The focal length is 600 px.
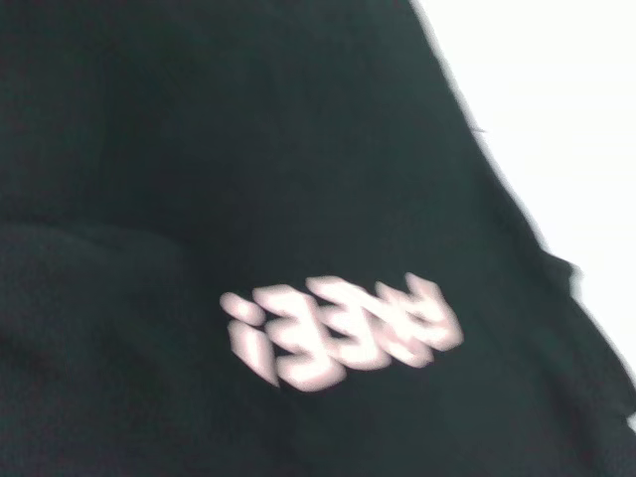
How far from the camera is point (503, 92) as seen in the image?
2.432 feet

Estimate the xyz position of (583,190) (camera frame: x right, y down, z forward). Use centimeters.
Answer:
(34.1, -6.5, 76.4)

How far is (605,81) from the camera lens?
2.792 ft

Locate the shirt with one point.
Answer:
(198, 148)

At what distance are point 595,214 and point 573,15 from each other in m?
0.317

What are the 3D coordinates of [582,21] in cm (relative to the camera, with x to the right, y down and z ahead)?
(38.6, -31.4, 86.8)

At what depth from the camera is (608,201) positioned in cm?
80.1

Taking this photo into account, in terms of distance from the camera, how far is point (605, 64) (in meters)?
0.850

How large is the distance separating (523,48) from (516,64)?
0.073 metres

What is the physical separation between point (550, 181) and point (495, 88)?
12.9 cm

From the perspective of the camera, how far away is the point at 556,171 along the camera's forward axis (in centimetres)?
73.4

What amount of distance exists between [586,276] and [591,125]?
0.324m

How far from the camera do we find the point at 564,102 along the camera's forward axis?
87.5cm

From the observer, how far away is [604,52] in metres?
0.850

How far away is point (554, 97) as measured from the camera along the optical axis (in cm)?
86.4
